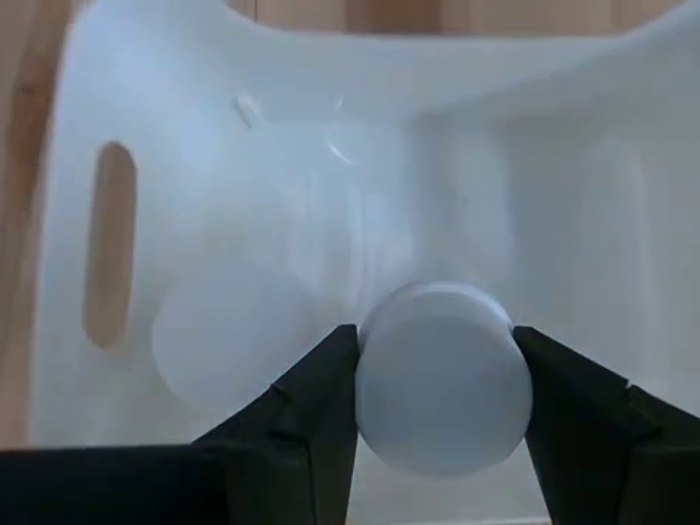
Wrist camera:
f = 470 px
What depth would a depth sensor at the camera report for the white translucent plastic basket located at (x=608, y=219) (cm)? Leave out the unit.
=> 18.8
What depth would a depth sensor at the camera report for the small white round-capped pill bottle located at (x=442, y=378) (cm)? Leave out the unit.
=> 9.5
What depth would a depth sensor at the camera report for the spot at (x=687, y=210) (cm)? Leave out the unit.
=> 18.0
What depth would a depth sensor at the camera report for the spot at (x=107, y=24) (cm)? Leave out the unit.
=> 12.8
